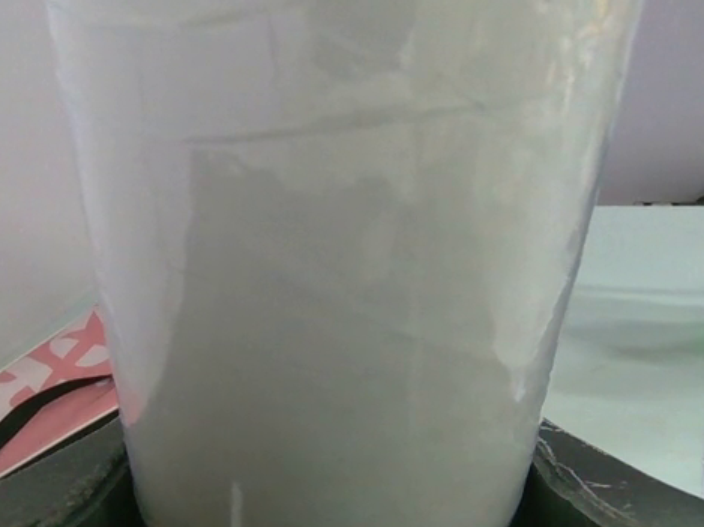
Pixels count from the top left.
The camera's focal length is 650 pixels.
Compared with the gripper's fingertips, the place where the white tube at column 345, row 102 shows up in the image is higher.
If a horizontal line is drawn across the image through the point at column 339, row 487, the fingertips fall above it.
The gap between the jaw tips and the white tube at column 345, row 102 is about 10.2 cm.
